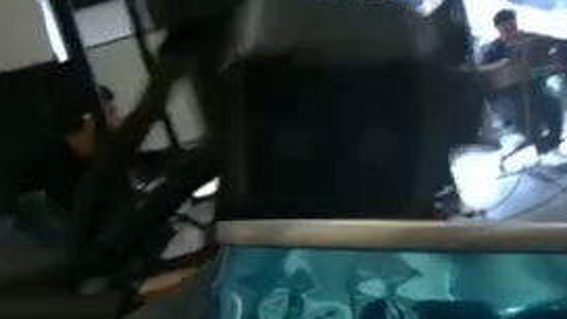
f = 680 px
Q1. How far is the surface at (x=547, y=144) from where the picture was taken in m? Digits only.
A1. 4.172

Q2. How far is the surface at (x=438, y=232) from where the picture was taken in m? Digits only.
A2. 0.071

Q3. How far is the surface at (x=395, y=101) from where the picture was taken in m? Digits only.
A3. 0.148

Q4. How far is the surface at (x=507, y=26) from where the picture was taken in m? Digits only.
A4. 4.109

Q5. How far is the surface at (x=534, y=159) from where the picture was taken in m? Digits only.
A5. 4.212

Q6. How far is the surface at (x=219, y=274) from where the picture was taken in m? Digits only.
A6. 0.082

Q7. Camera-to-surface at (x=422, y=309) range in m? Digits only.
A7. 0.065

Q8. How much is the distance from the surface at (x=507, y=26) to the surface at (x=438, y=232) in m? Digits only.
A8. 4.350

